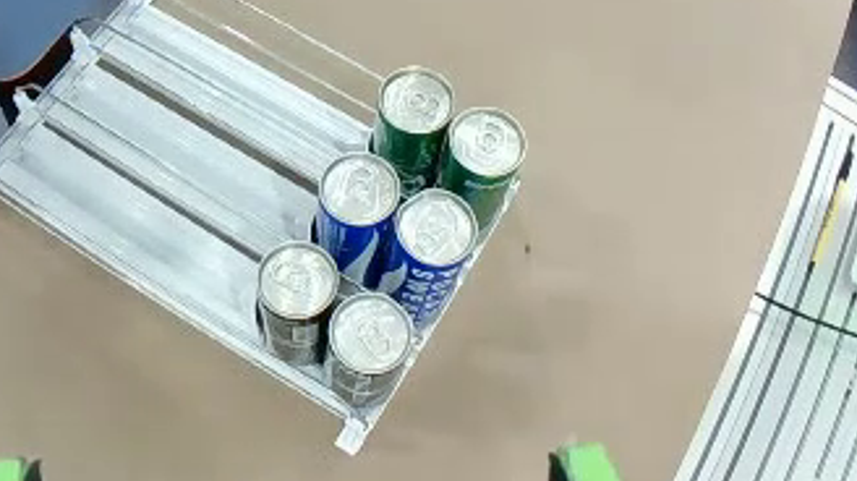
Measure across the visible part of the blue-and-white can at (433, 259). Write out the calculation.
True size ≈ 4.7 cm
Opposite edges: (392, 239), (460, 272)
Size in the image = √((460 - 392)² + (272 - 239)²) = 76 px
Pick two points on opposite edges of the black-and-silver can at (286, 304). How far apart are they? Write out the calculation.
True size ≈ 4.7 cm
Opposite edges: (257, 304), (333, 304)
Size in the image = 333 - 257 = 76 px
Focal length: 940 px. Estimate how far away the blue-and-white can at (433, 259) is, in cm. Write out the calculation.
Depth = focal length · true size / size in the image = 940 · 4.7 / 76 = 58.1 cm
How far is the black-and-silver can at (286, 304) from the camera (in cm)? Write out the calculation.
Depth = focal length · true size / size in the image = 940 · 4.7 / 76 = 58.1 cm
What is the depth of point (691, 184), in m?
0.755
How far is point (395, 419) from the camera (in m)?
0.669
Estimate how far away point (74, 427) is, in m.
0.662
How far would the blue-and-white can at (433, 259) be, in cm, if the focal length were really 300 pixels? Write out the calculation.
Depth = focal length · true size / size in the image = 300 · 4.7 / 76 = 18.6 cm
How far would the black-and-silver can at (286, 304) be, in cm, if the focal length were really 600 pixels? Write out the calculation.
Depth = focal length · true size / size in the image = 600 · 4.7 / 76 = 37.1 cm
